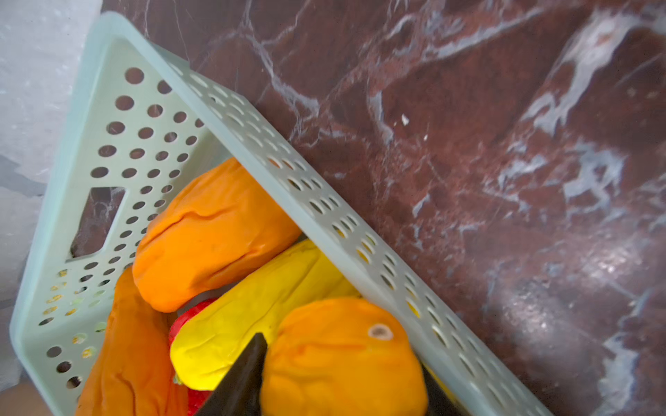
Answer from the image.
Comparing how far the orange mango seen at x=324, y=382 and the point at x=308, y=138 are from the camera, the nearer is the orange mango seen at x=324, y=382.
distance from the point at x=59, y=123 to the orange mango seen at x=324, y=382 is roughly 39.2 centimetres
Relative to the point at x=457, y=199, the point at x=71, y=395 is further back by 5.8 centimetres.
The 3D distance between the point at x=559, y=31 and the point at x=457, y=199 comes to 8.5 centimetres.
The estimated distance from the point at x=71, y=395 to the point at x=395, y=236 is 28.8 centimetres.
